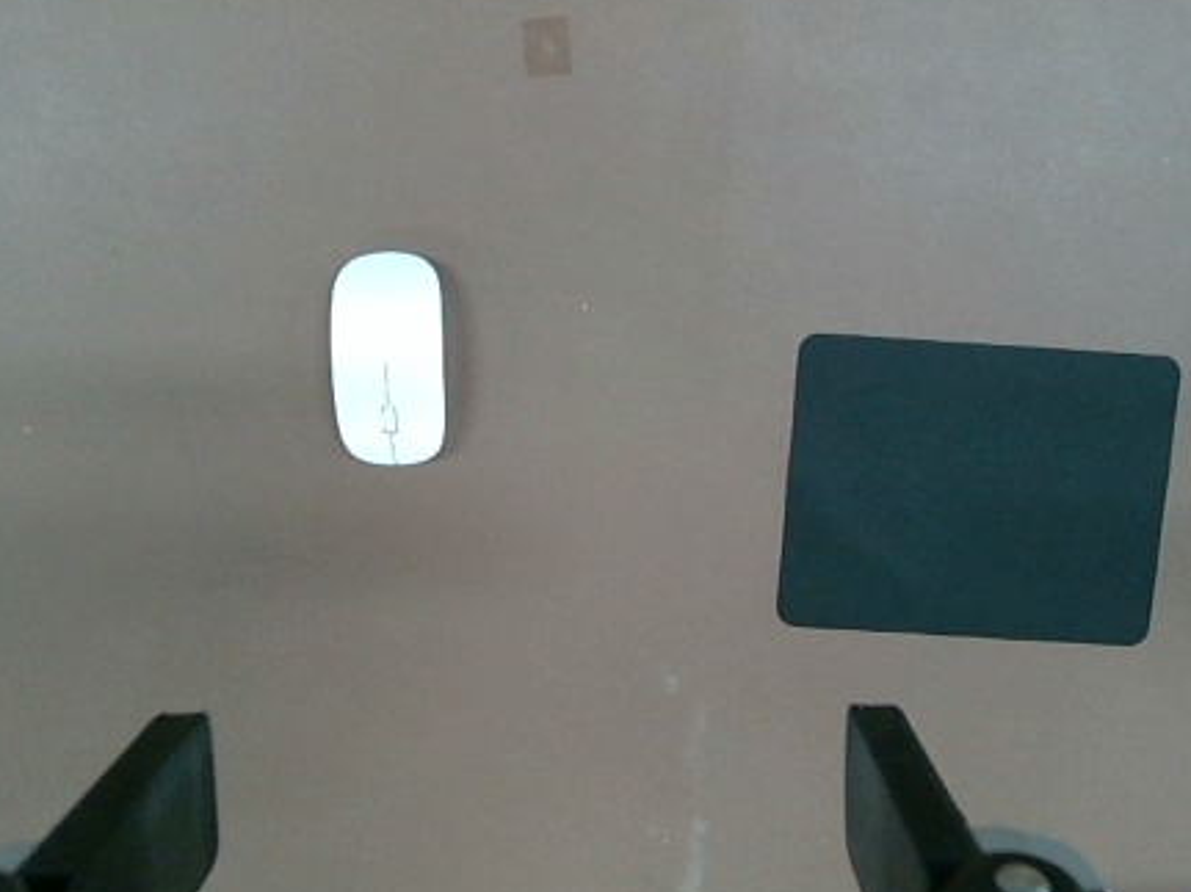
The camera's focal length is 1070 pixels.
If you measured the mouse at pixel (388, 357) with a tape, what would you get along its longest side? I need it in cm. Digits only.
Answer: 11.3
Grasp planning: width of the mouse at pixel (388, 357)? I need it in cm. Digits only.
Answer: 5.9
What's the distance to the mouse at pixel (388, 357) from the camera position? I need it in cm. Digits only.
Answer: 55.9
